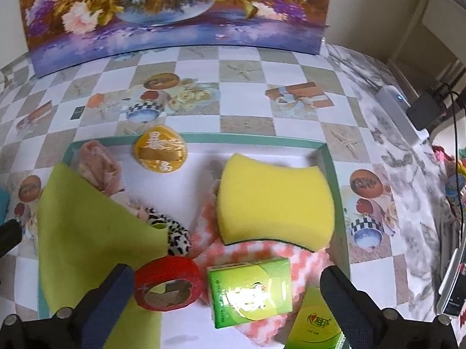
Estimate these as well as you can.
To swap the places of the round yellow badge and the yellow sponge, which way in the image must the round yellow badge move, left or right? Right.
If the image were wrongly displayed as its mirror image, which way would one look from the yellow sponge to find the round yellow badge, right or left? Right.
